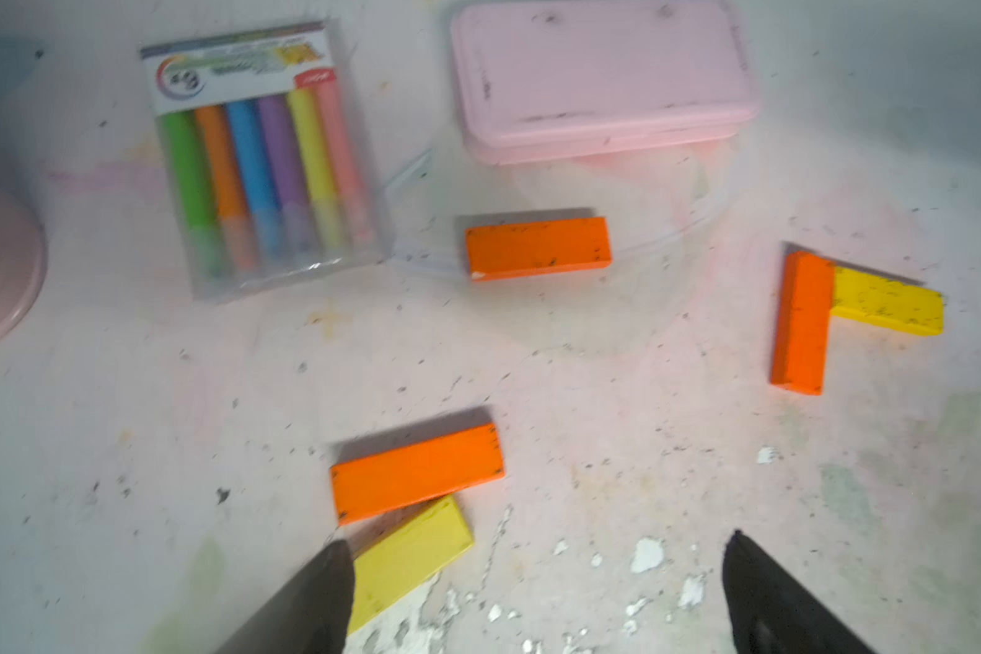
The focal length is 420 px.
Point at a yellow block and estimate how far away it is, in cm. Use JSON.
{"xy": [433, 539], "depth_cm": 22.0}
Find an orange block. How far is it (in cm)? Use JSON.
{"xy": [404, 477], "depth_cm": 22.4}
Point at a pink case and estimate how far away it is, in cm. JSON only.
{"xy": [585, 76], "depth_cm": 25.1}
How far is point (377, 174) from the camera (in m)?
0.255
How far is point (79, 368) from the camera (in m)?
0.212
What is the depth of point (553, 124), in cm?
24.6
